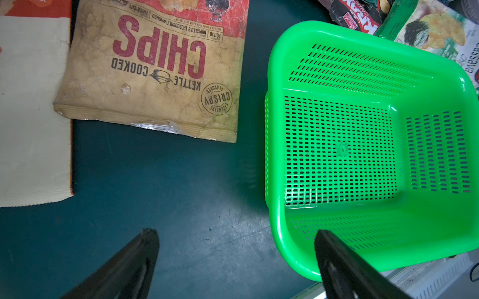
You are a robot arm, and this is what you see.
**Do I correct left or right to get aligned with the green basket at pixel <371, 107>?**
right

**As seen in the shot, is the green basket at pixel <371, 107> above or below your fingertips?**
above

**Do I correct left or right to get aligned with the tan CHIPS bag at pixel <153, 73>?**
left

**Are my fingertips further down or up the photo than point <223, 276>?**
up

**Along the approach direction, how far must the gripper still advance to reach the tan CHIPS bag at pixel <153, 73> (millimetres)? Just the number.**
168

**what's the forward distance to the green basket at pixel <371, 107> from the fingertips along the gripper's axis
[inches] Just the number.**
10.1

